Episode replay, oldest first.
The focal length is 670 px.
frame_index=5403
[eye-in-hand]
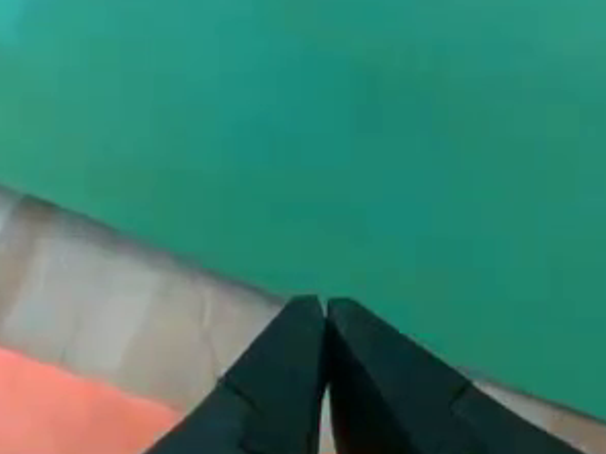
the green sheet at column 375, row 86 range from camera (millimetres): 226
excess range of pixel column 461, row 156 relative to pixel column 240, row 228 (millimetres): 30
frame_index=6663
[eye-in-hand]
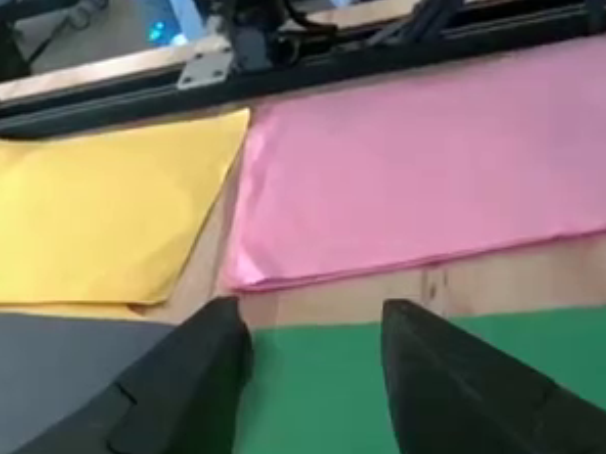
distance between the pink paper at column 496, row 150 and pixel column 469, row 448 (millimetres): 413
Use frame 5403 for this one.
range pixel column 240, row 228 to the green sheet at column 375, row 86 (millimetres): 73
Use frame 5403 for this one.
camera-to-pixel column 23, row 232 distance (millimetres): 176
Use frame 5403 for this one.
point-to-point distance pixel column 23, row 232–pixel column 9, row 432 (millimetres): 53
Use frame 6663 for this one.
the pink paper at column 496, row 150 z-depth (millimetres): 465
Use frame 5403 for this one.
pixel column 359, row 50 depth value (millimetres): 232
